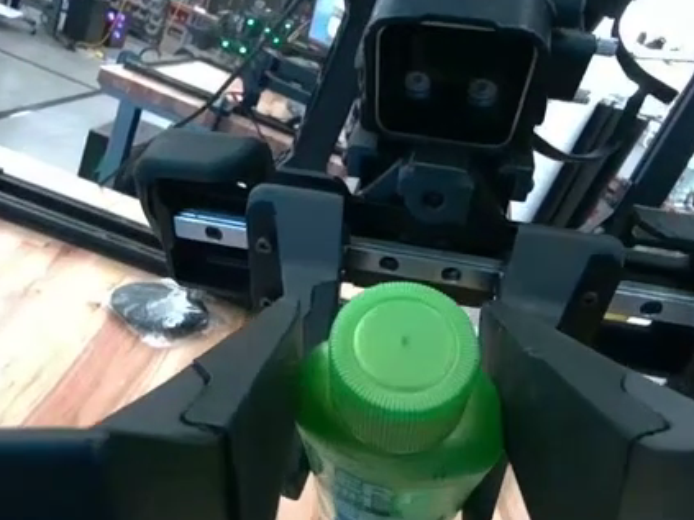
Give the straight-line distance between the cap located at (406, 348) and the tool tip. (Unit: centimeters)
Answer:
3 centimeters.
